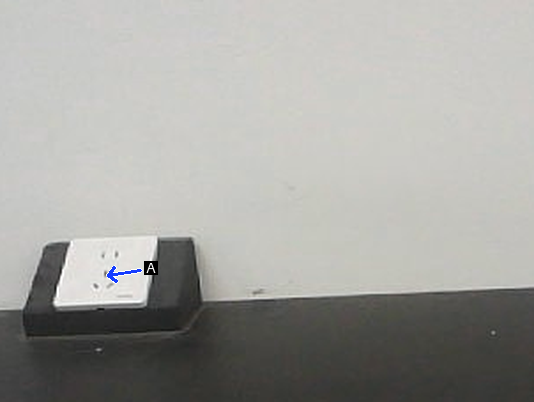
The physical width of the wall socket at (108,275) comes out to 8.8cm.
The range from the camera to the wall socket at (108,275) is 83.2cm.
